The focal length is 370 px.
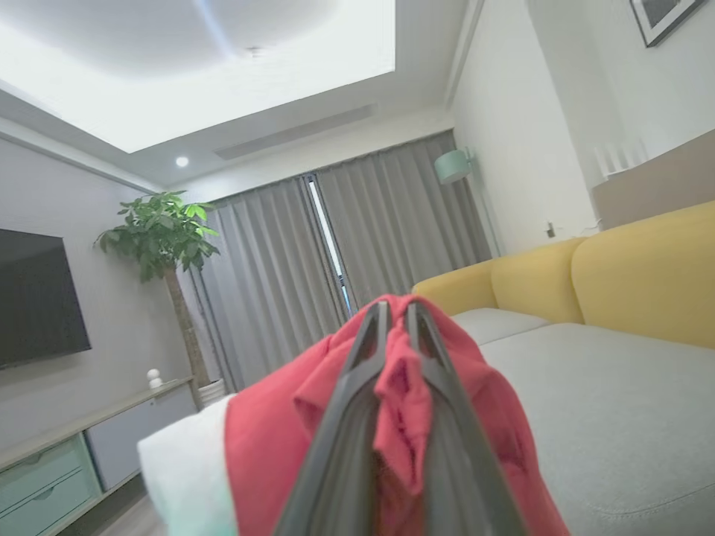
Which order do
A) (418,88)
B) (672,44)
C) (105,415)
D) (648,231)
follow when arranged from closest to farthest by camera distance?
(648,231), (672,44), (105,415), (418,88)

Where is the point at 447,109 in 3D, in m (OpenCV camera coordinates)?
(0.896, -1.562, 3.582)

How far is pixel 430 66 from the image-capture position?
3011 mm

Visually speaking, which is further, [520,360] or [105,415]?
[105,415]

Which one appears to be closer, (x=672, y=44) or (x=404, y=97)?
(x=672, y=44)

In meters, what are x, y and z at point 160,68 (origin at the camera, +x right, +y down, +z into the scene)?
(-1.246, -1.272, 2.461)

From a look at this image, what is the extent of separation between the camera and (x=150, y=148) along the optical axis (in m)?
3.161

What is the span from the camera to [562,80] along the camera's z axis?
1.716 m

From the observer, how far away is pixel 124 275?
9.514 ft

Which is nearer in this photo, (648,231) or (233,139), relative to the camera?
(648,231)

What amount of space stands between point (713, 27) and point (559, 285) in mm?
1069

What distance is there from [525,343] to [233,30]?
2.443 metres

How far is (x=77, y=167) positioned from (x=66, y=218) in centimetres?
48.0

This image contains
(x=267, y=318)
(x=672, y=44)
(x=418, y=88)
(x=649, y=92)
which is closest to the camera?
(x=672, y=44)

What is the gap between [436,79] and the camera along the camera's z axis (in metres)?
3.202

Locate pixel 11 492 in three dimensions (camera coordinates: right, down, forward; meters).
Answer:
(-1.285, 0.832, 1.363)

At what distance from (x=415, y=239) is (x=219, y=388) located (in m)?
2.179

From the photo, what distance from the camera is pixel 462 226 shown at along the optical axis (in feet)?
11.710

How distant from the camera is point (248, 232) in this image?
147.93 inches

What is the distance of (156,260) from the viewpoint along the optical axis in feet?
10.033

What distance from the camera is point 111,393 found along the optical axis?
239.8 cm

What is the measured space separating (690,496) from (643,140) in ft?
5.625

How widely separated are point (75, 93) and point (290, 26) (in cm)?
141.4
